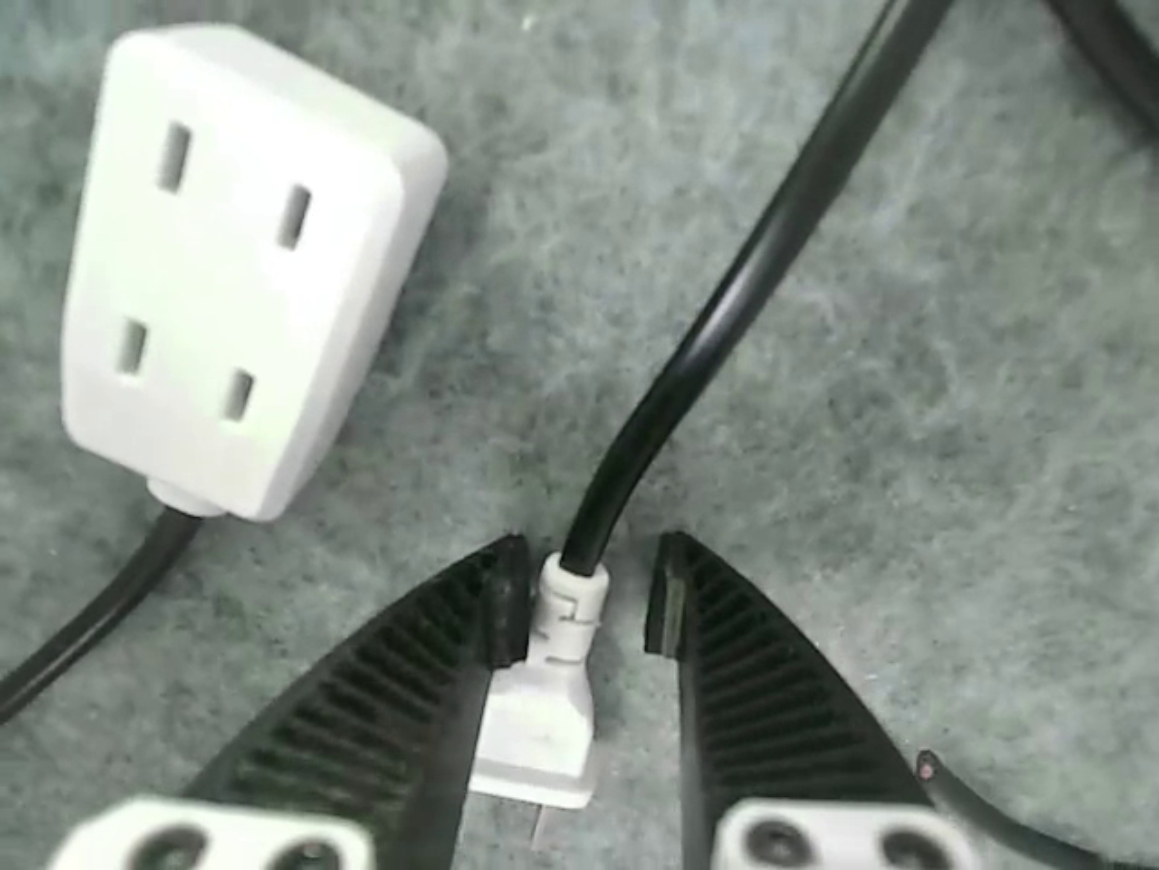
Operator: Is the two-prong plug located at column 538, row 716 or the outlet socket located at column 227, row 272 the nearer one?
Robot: The outlet socket.
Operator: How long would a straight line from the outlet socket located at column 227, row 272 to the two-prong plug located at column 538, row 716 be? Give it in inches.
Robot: 2.9 in.
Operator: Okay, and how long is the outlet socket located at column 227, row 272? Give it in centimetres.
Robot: 5.0 cm.
